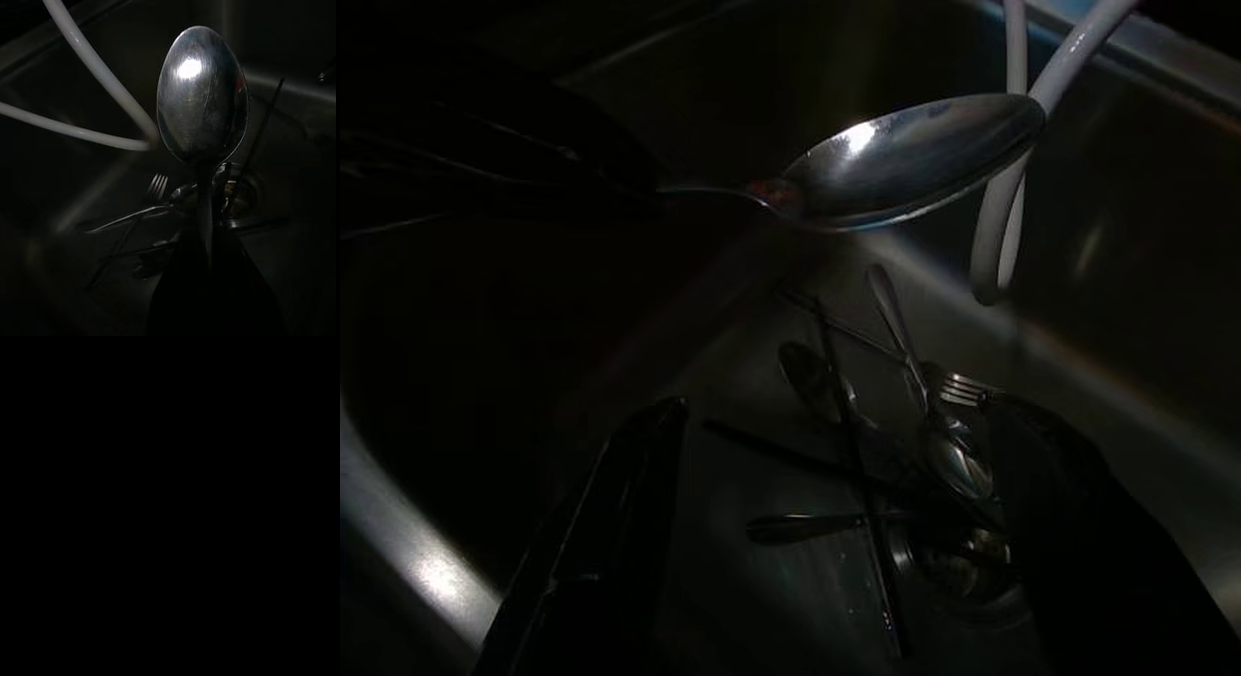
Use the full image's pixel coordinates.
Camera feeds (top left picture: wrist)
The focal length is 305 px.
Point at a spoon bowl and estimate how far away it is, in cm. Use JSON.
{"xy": [203, 92], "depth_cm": 11.8}
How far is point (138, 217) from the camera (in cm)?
37.9
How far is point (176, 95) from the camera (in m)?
0.122
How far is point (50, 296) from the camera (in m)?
0.307
